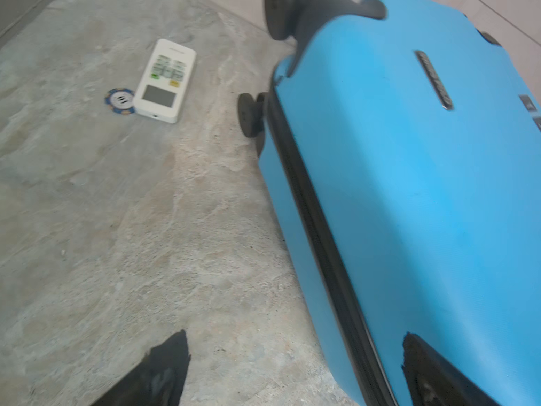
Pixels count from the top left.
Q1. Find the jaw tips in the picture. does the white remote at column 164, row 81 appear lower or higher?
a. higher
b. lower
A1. a

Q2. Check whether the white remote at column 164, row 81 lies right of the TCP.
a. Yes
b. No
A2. b

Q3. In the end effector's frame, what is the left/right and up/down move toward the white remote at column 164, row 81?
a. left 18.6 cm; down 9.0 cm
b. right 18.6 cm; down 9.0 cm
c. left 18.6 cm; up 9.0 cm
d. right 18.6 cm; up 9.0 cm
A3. c

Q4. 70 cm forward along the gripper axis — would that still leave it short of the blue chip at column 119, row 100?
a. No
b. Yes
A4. a

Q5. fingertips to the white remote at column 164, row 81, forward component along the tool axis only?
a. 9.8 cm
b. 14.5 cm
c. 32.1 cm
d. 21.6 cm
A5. c

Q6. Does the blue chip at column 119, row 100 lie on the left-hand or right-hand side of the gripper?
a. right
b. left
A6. b

